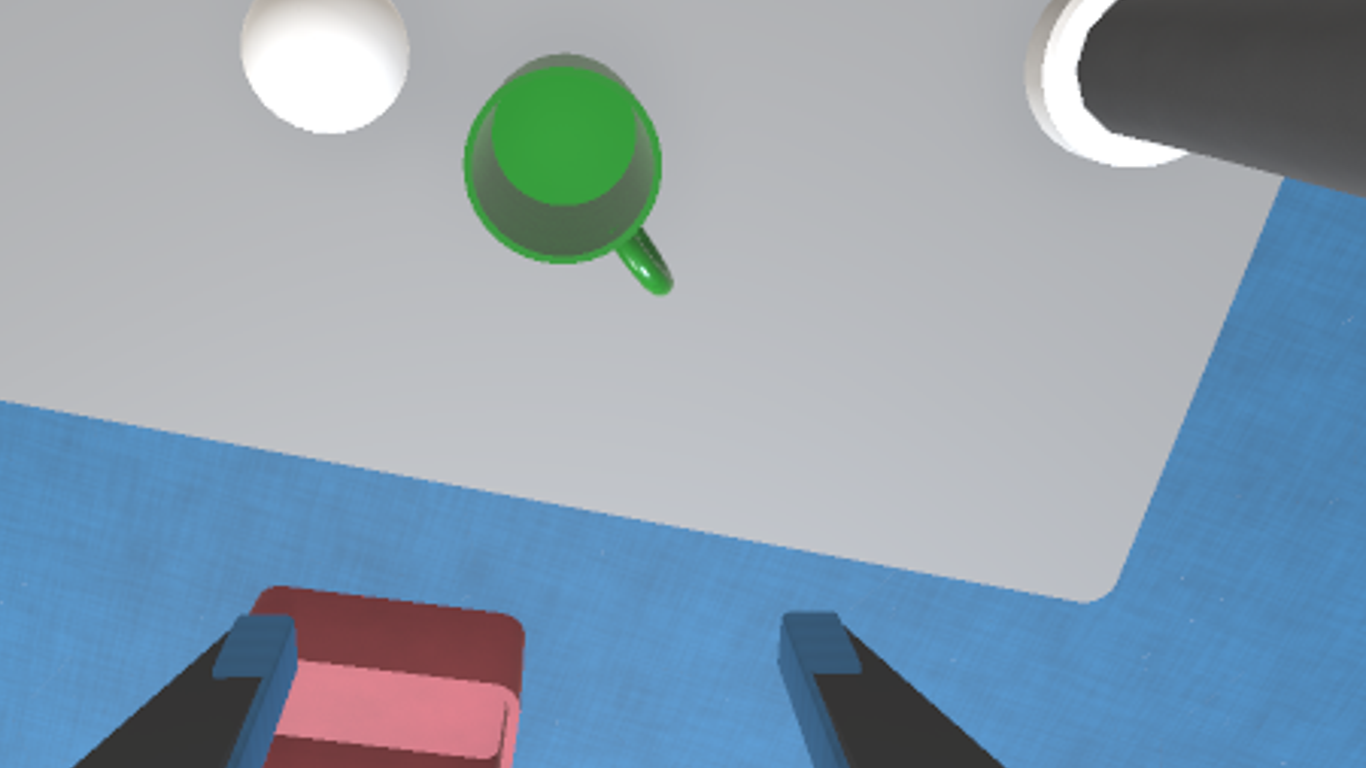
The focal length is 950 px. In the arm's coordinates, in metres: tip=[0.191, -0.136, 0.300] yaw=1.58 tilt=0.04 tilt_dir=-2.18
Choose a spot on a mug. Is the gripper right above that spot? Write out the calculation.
Mug: pixel (569, 168)
Going straight down, the gripper lands at: (561, 166)
Gap right in the image ≈ 0.003 m
Gap up in the image ≈ -0.001 m
Image right, in the arm's axes = (cos(yaw), sin(yaw)) = (cos(1.58), sin(1.58)) = (-0.009, 1.000)
Image up, in the arm's axes = (-sin(yaw), cos(yaw)) = (-1.000, -0.009)
Move = gap right × image right + gap up × image up = 0.003 × (-0.009, 1.000) + (-0.001) × (-1.000, -0.009) = (0.001, 0.003) m
New position = tip + move = (0.191, -0.136) + (0.001, 0.003) = (0.192, -0.133) m
Distance to move = √(0.001² + 0.003²) = 0.003 m
Lined up (within 0.02 m)? 0.003 < 0.02, so yes
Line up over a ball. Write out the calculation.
Ball: pixel (326, 50)
Going straight down, the gripper lands at: (561, 166)
Gap right in the image ≈ -0.089 m
Gap up in the image ≈ 0.054 m
Image right, in the arm's axes = (cos(yaw), sin(yaw)) = (cos(1.58), sin(1.58)) = (-0.009, 1.000)
Image up, in the arm's axes = (-sin(yaw), cos(yaw)) = (-1.000, -0.009)
Move = gap right × image right + gap up × image up = -0.089 × (-0.009, 1.000) + 0.054 × (-1.000, -0.009) = (-0.053, -0.089) m
New position = tip + move = (0.191, -0.136) + (-0.053, -0.089) = (0.138, -0.225) m
Distance to move = √((-0.053)² + (-0.089)²) = 0.104 m
Lined up already (within 0.02 m)? 0.104 ≥ 0.02, so no
